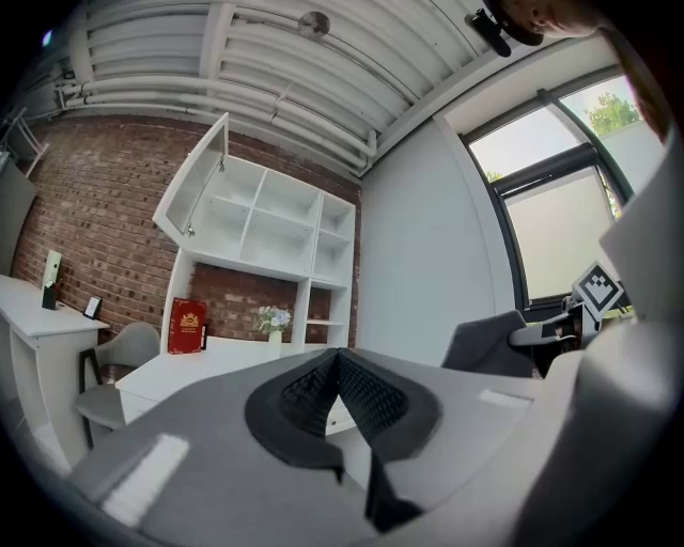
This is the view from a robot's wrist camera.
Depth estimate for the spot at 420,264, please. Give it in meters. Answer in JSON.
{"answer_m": 1.013}
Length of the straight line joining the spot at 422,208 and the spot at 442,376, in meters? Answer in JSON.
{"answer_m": 1.270}
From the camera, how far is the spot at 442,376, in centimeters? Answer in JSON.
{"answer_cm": 6.0}
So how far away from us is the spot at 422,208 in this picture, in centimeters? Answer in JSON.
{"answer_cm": 107.4}
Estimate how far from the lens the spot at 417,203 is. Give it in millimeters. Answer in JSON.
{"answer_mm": 1123}
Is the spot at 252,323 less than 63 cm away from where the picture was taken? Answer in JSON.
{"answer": false}
